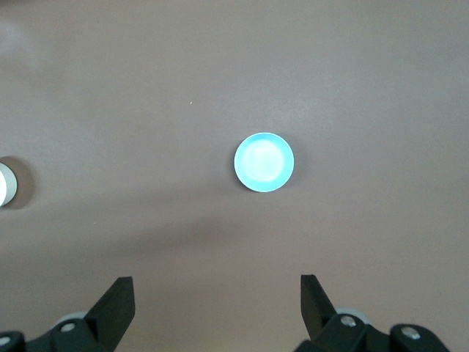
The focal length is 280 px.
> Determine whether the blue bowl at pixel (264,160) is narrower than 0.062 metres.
No.
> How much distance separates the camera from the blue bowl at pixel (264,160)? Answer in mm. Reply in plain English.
The estimated depth of the blue bowl at pixel (264,160) from the camera is 596 millimetres.
